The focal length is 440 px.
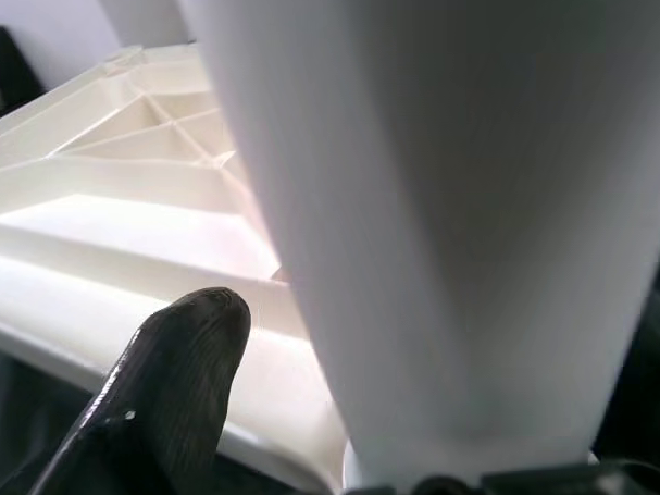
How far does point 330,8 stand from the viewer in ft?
0.213

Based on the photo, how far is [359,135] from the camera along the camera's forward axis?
71 millimetres

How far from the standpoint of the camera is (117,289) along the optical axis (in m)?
0.189

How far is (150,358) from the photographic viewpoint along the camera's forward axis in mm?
66

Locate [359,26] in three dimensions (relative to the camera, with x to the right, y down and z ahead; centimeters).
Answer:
(0.4, -3.3, 6.4)

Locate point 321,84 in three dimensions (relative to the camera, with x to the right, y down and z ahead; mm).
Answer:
(-1, -27, 72)

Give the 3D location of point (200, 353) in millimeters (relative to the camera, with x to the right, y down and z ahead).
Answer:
(-22, 18, 74)

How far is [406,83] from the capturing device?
6.6 cm

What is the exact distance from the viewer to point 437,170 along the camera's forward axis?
69 mm

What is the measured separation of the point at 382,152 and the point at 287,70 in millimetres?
23

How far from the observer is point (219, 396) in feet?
0.261

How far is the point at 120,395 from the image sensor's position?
0.202 ft

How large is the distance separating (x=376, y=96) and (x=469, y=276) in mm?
33

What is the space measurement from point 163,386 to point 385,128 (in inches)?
2.02

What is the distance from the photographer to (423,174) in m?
0.070
